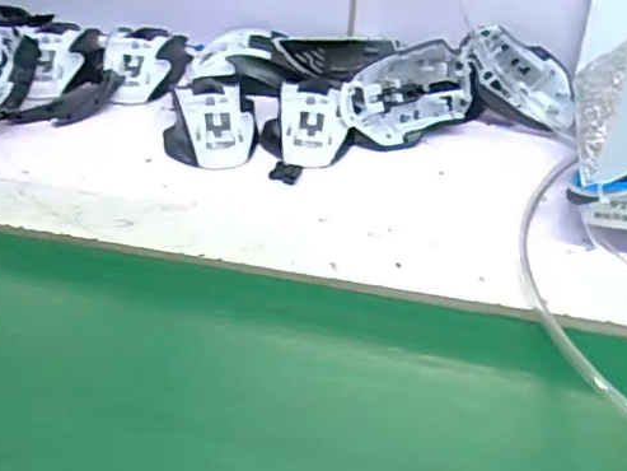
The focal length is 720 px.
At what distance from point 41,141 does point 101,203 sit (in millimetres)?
99

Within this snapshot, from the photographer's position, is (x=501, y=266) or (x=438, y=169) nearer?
(x=501, y=266)

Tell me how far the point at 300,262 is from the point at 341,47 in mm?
222

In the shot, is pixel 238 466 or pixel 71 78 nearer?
pixel 238 466

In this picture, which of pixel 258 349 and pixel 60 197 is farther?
pixel 60 197

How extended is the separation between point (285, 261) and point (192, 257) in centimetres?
6.2

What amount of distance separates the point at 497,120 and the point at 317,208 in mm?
215

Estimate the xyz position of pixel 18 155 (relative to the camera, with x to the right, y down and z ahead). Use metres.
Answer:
(-0.229, -0.062, 0.562)

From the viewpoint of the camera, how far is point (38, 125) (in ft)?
1.952

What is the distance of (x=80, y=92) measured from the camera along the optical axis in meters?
0.632

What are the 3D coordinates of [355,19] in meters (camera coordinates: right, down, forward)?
(0.039, -0.201, 0.675)

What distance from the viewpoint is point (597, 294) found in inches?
18.44

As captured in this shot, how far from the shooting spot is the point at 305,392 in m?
0.405

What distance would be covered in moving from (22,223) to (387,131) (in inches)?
11.33

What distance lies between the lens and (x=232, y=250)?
49.2 cm

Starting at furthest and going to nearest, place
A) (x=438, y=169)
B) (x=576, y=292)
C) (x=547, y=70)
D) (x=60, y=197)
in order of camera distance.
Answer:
(x=547, y=70)
(x=438, y=169)
(x=60, y=197)
(x=576, y=292)

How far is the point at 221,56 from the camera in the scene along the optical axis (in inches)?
25.75

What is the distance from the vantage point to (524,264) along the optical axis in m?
0.487

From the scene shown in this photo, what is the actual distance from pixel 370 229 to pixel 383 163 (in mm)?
85

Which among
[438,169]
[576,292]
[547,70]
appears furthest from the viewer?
[547,70]

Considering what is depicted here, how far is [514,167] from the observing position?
0.582 metres

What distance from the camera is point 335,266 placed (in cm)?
48.3

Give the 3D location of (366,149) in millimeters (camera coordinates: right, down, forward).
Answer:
(44, -70, 589)
